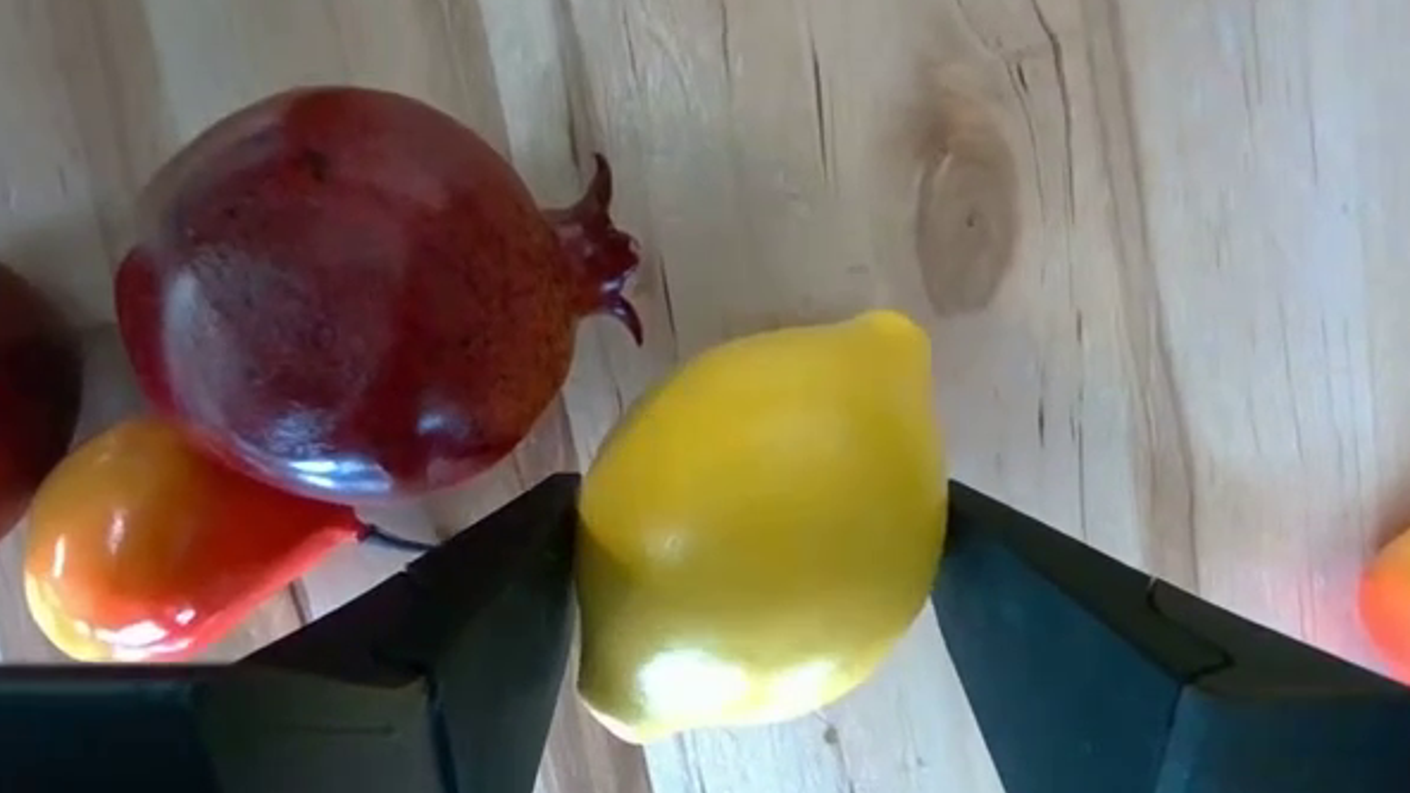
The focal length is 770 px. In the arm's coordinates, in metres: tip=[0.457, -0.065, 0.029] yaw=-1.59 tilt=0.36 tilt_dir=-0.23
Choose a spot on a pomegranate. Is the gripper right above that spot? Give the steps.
Pomegranate: at (353, 294)
Spot straight below the gripper: (759, 526)
Error right in the picture ≈ -0.044 m
Error up in the picture ≈ 0.028 m
Picture right, in the arm's axes = (cos(yaw), sin(yaw)) = (cos(-1.59), sin(-1.59)) = (-0.019, -1.000)
Picture up, in the arm's axes = (-sin(yaw), cos(yaw)) = (1.000, -0.019)
Move = error right × picture right + error up × picture up = -0.044 × (-0.019, -1.000) + 0.028 × (1.000, -0.019) = (0.029, 0.043) m
Target = tip + move = (0.457, -0.065) + (0.029, 0.043) = (0.486, -0.022) m
Distance to move = √(0.029² + 0.043²) = 0.052 m
Lined up (within 0.02 m)? 0.052 ≥ 0.02, so no
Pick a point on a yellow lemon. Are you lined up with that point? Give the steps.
Yellow lemon: at (760, 525)
Spot straight below the gripper: (759, 526)
Error right in the picture ≈ -0.004 m
Error up in the picture ≈ 0.005 m
Picture right, in the arm's axes = (cos(yaw), sin(yaw)) = (cos(-1.59), sin(-1.59)) = (-0.019, -1.000)
Picture up, in the arm's axes = (-sin(yaw), cos(yaw)) = (1.000, -0.019)
Move = error right × picture right + error up × picture up = -0.004 × (-0.019, -1.000) + 0.005 × (1.000, -0.019) = (0.005, 0.004) m
Target = tip + move = (0.457, -0.065) + (0.005, 0.004) = (0.462, -0.061) m
Distance to move = √(0.005² + 0.004²) = 0.006 m
Lined up (within 0.02 m)? 0.006 < 0.02, so yes
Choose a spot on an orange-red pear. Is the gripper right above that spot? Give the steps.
Orange-red pear: at (148, 556)
Spot straight below the gripper: (759, 526)
Error right in the picture ≈ -0.072 m
Error up in the picture ≈ 0.001 m
Picture right, in the arm's axes = (cos(yaw), sin(yaw)) = (cos(-1.59), sin(-1.59)) = (-0.019, -1.000)
Picture up, in the arm's axes = (-sin(yaw), cos(yaw)) = (1.000, -0.019)
Move = error right × picture right + error up × picture up = -0.072 × (-0.019, -1.000) + 0.001 × (1.000, -0.019) = (0.002, 0.072) m
Target = tip + move = (0.457, -0.065) + (0.002, 0.072) = (0.459, 0.007) m
Distance to move = √(0.002² + 0.072²) = 0.072 m
Lined up (within 0.02 m)? 0.072 ≥ 0.02, so no
